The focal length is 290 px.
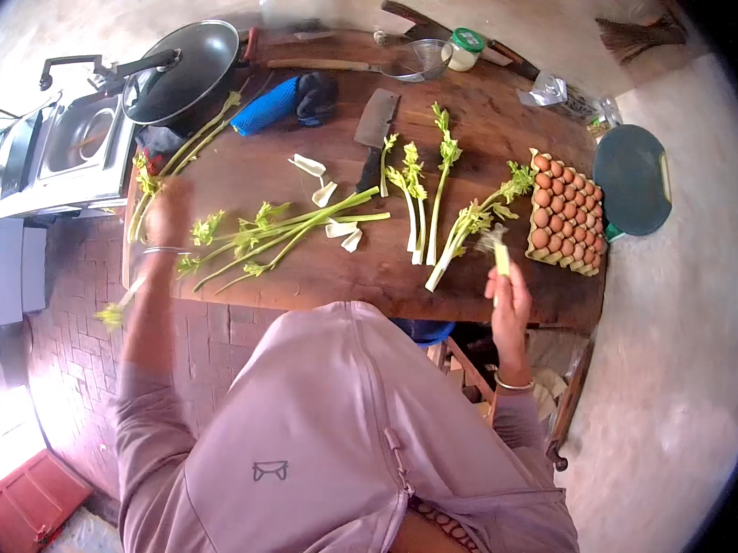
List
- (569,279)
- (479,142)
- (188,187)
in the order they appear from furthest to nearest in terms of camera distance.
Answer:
(569,279)
(479,142)
(188,187)

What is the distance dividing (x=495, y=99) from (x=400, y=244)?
0.532 m

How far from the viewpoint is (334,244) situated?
0.578 meters

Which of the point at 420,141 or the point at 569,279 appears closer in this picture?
the point at 420,141

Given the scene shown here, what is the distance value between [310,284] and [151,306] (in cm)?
35.4

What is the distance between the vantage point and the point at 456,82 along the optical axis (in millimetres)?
602

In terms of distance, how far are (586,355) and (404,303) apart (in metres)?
0.700

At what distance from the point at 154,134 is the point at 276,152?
13.99 inches

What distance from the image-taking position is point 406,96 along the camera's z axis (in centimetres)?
60.5

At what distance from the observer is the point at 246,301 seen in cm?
56.7

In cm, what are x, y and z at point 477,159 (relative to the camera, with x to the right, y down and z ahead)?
(27.6, -29.1, 63.1)

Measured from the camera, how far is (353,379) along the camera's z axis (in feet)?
0.881

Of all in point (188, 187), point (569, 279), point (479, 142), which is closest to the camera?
point (188, 187)

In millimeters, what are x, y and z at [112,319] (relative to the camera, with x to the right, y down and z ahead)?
(-494, 84, 378)

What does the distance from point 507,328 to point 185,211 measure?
2.154 ft

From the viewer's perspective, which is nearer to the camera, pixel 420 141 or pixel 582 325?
pixel 420 141

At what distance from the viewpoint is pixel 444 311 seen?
62.0 cm

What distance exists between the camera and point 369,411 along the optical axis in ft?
0.766

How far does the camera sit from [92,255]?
3.728ft

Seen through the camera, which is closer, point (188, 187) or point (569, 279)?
point (188, 187)

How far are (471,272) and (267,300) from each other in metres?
0.453

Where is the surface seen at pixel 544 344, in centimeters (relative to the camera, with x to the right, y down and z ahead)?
(52.8, 19.8, 71.3)

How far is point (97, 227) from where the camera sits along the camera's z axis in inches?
44.33
